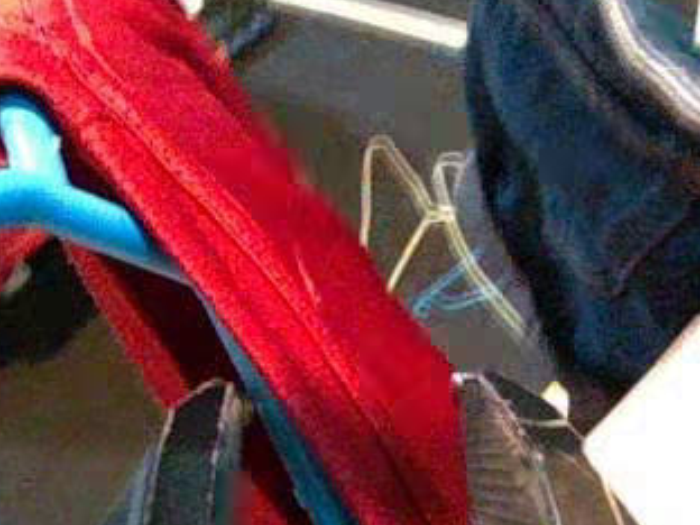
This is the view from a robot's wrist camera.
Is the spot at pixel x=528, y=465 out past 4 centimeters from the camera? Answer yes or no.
yes
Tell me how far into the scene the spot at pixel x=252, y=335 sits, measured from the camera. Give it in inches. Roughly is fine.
Close to 4 inches.
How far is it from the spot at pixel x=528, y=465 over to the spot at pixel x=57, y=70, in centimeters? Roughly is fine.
Somewhere around 7 centimeters.
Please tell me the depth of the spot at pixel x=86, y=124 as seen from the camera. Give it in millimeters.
Around 106 millimeters.
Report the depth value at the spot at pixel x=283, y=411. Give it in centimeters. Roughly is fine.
Somewhere near 10 centimeters.
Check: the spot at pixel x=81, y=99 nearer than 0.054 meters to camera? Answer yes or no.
no
